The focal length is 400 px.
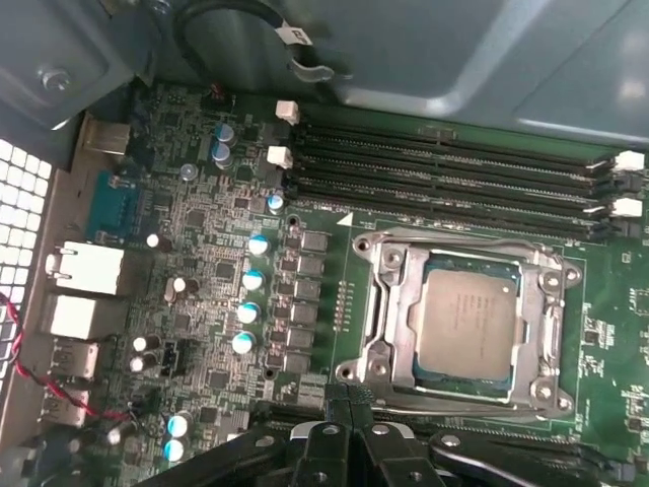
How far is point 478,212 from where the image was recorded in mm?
183

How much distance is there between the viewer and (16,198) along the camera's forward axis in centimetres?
13.0

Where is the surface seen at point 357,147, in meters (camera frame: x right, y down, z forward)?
(0.015, -0.046, 0.185)

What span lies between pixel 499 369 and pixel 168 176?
16.9cm

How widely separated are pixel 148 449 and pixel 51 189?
113 millimetres

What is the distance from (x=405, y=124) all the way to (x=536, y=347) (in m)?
0.116

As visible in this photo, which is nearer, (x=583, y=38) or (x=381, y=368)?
(x=583, y=38)

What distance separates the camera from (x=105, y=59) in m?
0.125

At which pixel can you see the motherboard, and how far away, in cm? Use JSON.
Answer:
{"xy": [213, 275], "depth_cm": 17.9}

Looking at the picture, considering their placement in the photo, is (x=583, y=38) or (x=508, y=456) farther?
(x=583, y=38)

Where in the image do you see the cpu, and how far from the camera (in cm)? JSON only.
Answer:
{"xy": [466, 322], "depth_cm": 17.1}

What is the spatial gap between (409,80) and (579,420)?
16.7 centimetres

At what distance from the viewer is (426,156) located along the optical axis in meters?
0.185

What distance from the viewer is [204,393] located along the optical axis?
0.173 metres

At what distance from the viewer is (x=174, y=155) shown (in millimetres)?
186

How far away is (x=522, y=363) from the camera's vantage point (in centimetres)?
17.0

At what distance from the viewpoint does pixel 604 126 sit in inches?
7.02

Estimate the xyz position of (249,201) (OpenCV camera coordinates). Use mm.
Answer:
(-34, -21, 183)

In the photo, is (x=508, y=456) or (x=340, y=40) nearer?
(x=508, y=456)
